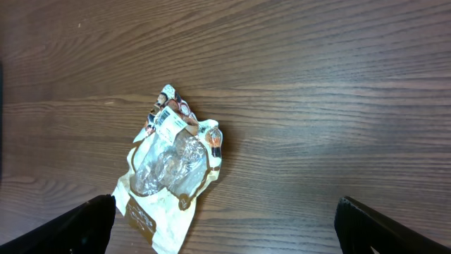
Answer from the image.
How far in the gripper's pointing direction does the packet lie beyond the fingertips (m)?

0.190

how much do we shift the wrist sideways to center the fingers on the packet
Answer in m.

left 0.068

